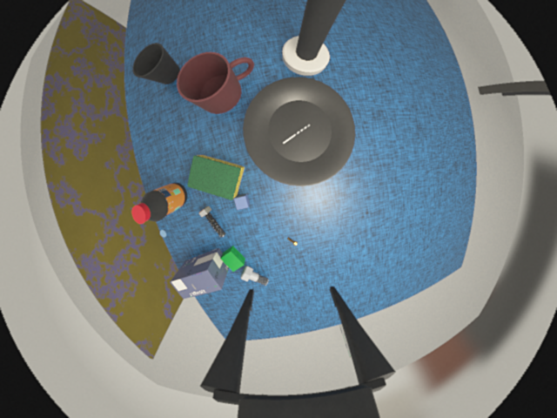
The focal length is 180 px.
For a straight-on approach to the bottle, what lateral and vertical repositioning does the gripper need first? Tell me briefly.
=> 0.202 metres left and 0.032 metres up, roughly.
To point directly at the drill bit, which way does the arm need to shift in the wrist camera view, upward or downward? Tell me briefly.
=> Up from the camera's view.
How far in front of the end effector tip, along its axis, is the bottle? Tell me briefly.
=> Around 0.139 metres forward.
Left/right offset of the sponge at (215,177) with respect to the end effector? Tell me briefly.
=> Should be 0.120 metres left.
